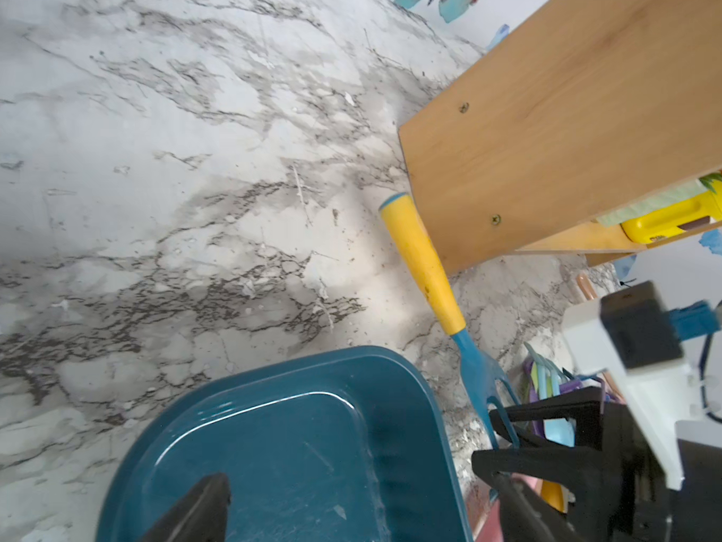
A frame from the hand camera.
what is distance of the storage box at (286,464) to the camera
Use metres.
0.207 m
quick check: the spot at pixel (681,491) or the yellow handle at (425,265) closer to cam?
the spot at pixel (681,491)
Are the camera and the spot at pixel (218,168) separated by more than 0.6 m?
no
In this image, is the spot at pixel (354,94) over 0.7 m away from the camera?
no
